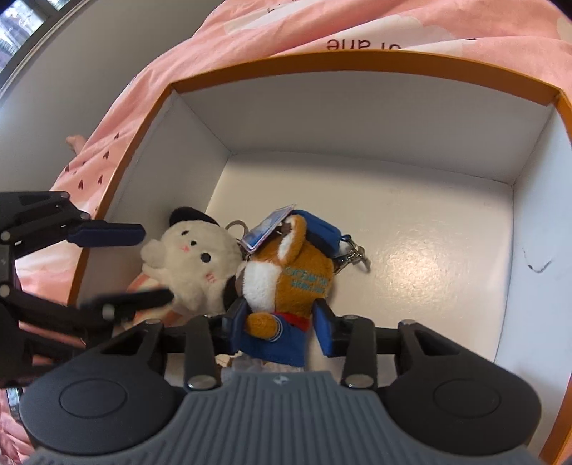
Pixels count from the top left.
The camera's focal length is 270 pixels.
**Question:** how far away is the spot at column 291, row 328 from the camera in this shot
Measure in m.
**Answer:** About 0.152 metres

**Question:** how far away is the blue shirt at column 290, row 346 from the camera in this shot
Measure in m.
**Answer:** About 0.152 metres

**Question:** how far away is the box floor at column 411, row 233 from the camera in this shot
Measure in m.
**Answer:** About 0.188 metres

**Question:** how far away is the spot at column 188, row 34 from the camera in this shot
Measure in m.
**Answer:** About 1.092 metres

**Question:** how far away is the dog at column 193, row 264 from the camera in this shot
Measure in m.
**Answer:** About 0.180 metres

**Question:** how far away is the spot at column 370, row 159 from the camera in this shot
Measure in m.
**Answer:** About 0.214 metres

